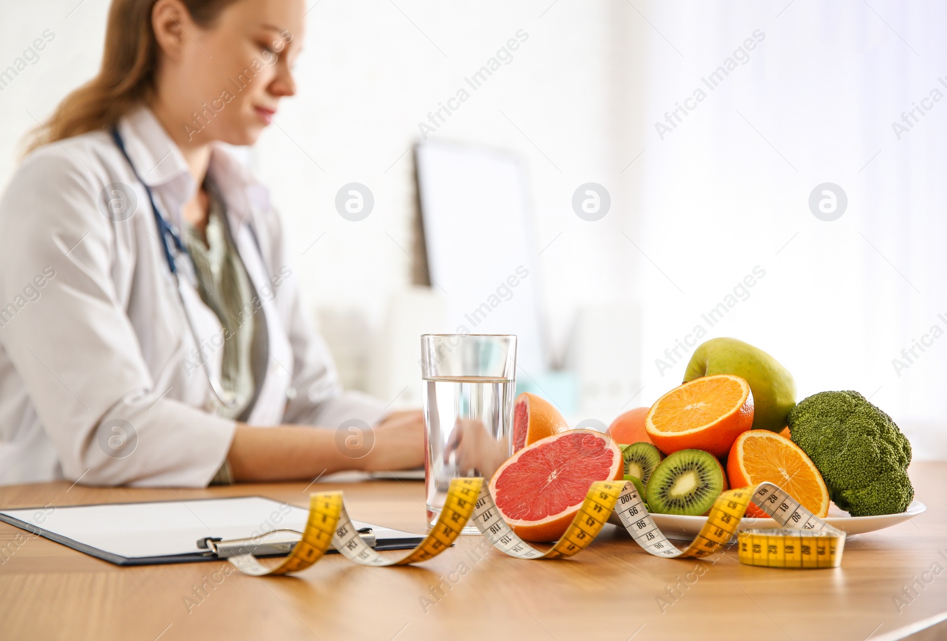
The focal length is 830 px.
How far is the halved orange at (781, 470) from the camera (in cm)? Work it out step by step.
Edges: (728, 456), (827, 489)
Actual size ≈ 9.8 cm
Apparent size = √((827 − 728)² + (489 − 456)²) = 104 px
Distance = focal length × actual size ÷ apparent size = 830 × 9.8 ÷ 104 = 78.2 cm
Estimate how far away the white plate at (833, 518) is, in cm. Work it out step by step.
Edges: (609, 522), (924, 510)
Actual size ≈ 28.5 cm
Apparent size = √((924 − 609)² + (522 − 510)²) = 315 px
Distance = focal length × actual size ÷ apparent size = 830 × 28.5 ÷ 315 = 75.1 cm
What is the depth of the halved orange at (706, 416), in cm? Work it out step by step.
Edges: (646, 418), (753, 418)
Actual size ≈ 10.4 cm
Apparent size = 753 − 646 = 107 px
Distance = focal length × actual size ÷ apparent size = 830 × 10.4 ÷ 107 = 80.7 cm
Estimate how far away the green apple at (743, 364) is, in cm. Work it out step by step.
Edges: (696, 348), (789, 411)
Actual size ≈ 11.7 cm
Apparent size = √((789 − 696)² + (411 − 348)²) = 112 px
Distance = focal length × actual size ÷ apparent size = 830 × 11.7 ÷ 112 = 86.7 cm
